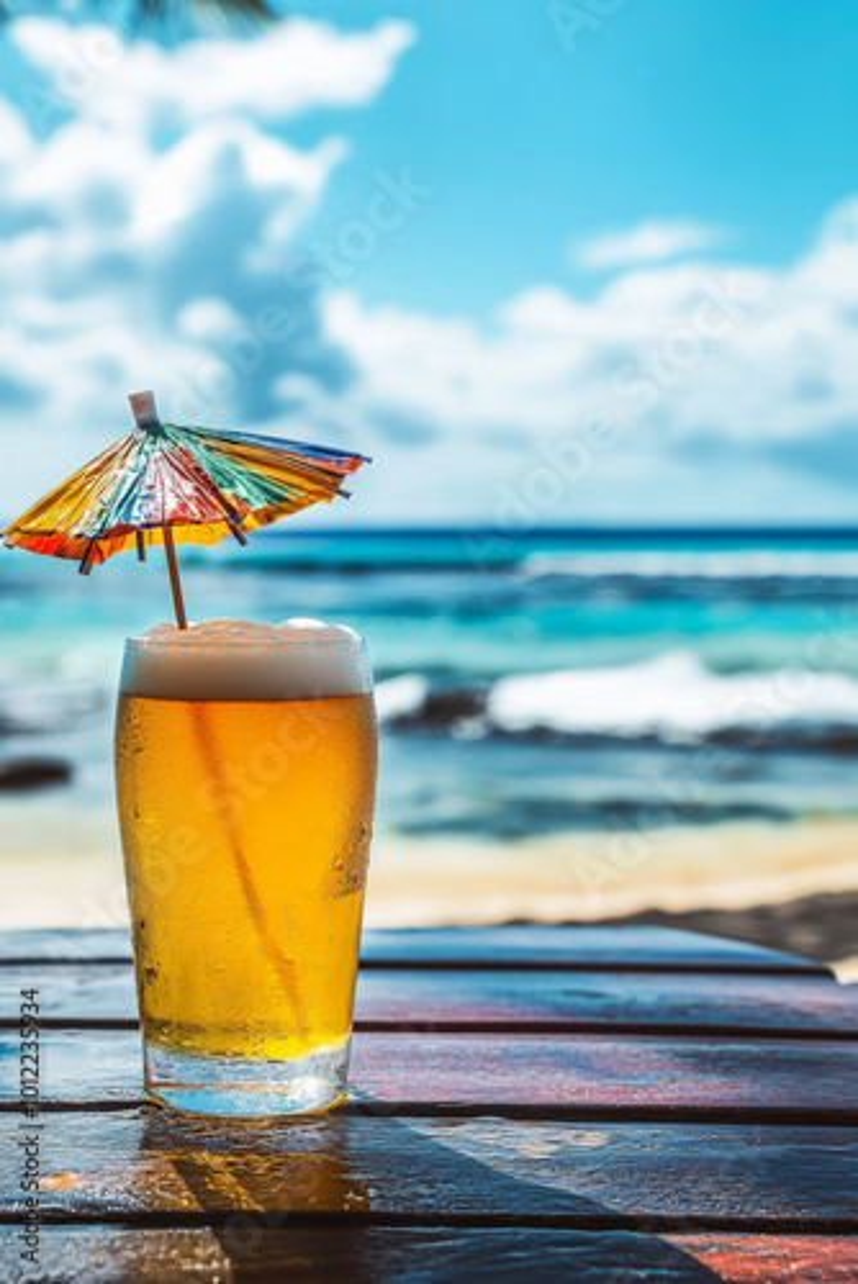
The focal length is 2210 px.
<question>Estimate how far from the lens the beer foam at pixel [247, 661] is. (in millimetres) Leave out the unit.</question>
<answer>667</answer>
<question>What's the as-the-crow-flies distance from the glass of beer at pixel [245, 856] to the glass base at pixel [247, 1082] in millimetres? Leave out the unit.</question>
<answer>66</answer>
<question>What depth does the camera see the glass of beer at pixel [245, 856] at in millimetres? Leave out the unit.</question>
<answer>653</answer>
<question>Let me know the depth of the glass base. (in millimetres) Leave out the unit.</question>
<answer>644</answer>
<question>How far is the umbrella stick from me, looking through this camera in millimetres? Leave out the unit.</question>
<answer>677</answer>
